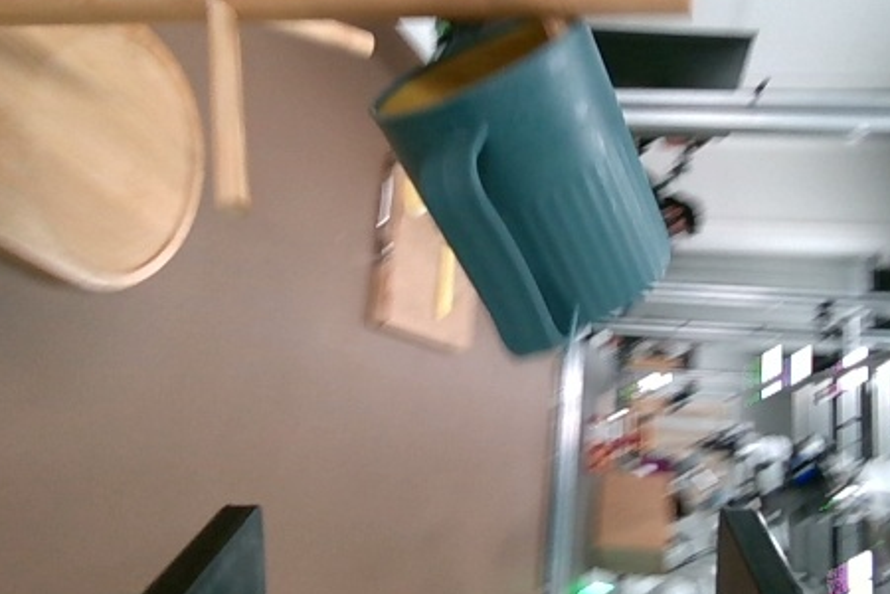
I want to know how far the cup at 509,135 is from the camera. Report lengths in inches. Somewhere near 8.4 in.
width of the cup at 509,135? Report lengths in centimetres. 6.5 cm, roughly.
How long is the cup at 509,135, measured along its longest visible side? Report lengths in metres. Around 0.098 m, longest side.
